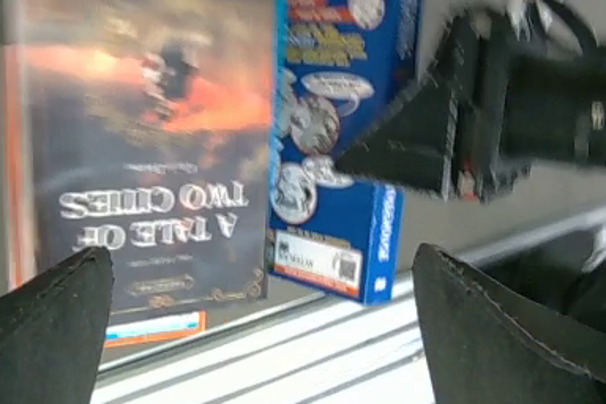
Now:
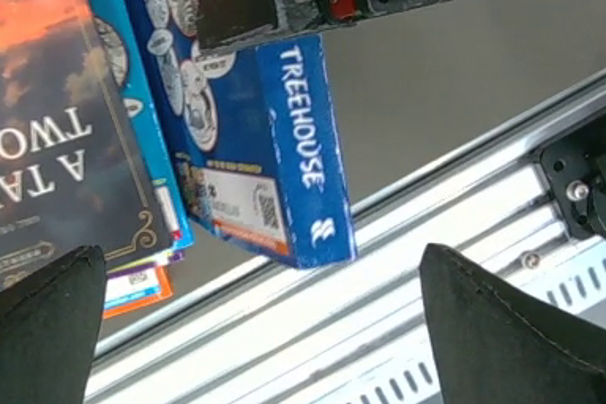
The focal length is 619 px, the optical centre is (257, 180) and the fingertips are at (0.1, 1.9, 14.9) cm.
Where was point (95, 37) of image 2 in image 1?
[270, 139]
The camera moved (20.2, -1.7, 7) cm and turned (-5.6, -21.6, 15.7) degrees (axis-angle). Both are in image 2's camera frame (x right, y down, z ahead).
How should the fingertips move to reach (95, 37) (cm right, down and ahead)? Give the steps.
Same point in image 1: (270, 139)
Lens distortion: small
Corrected for the turn = (270, 139) rotated by (5.6, 21.6, -15.7) degrees = (494, 36)
Parallax in x = 494 - 95 = 399 px
Pixels from centre = 494 - 257 = 237 px
Depth = (focal length · move right - pixels from centre · move ahead) / parallax = (619 · 20.2 - 237 · 7) / 399 = (12503.8 - 1659) / 399 = 10844.8 / 399 = 27.2 cm
Right of the camera = (x - centre x) · depth / focal length = (95 - 257) · 27.2 / 619 = -7.1 cm
Down from the camera = (y - centre y) · depth / focal length = (37 - 180) · 27.2 / 619 = -6.3 cm
Offset = (right, down, depth) - fingertips = (-7.1, -6.3, 27.2) - (0.1, 1.9, 14.9) = (-7.2, -8.2, 12.3) cm
Between the fingers? no
